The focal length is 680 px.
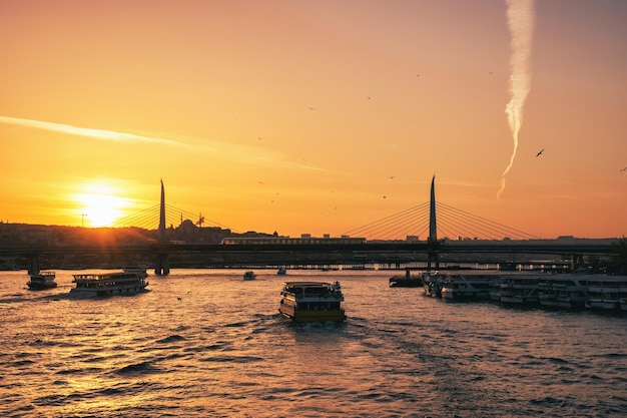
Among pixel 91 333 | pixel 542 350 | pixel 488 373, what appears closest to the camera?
pixel 488 373

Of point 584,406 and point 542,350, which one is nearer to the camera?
point 584,406

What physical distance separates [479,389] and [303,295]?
3512 centimetres

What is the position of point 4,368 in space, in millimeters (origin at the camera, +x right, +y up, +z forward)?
(-23599, -12163, 52156)

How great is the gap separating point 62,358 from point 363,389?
87.1 feet

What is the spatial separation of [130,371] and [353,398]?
1801 centimetres

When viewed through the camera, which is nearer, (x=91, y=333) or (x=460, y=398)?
(x=460, y=398)

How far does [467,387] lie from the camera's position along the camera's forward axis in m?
44.7

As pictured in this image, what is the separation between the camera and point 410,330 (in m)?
71.9

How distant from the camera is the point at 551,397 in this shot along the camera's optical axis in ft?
139

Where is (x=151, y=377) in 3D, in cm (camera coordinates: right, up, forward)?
(-1148, -1194, 4847)

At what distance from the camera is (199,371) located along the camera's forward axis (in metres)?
50.6

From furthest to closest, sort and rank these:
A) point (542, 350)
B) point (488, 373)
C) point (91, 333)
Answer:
point (91, 333), point (542, 350), point (488, 373)

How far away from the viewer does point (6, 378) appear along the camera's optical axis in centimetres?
4850

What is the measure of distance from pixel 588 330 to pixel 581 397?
32.7 meters

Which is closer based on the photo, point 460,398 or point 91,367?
point 460,398

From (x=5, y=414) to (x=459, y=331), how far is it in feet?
153

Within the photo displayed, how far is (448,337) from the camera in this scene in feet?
220

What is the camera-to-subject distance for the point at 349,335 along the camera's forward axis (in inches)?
2699

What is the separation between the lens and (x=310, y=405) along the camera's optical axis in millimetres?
40625

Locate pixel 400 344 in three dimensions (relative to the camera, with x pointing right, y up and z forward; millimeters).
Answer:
(7909, -12344, 62344)

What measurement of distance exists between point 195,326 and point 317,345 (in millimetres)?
19903

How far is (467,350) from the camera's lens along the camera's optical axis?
59.1 metres
